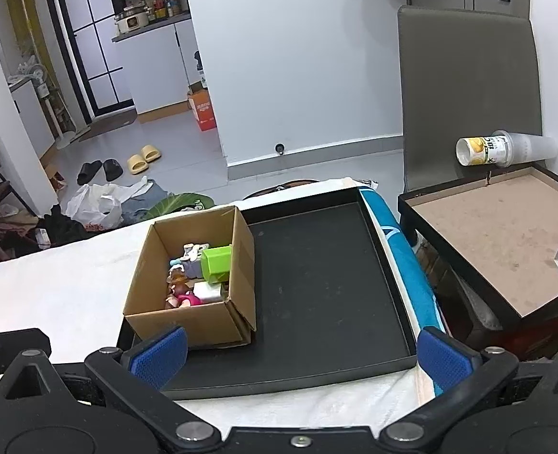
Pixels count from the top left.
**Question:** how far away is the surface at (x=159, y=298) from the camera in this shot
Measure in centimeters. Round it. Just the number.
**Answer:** 55

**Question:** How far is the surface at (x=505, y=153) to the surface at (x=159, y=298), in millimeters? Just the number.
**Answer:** 759

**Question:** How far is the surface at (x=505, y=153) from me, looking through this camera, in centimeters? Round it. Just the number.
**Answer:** 67

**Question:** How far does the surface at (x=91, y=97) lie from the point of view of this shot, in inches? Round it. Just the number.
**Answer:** 121

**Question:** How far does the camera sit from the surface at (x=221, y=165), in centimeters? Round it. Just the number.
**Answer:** 189

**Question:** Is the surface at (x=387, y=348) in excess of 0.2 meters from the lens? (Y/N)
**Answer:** Y

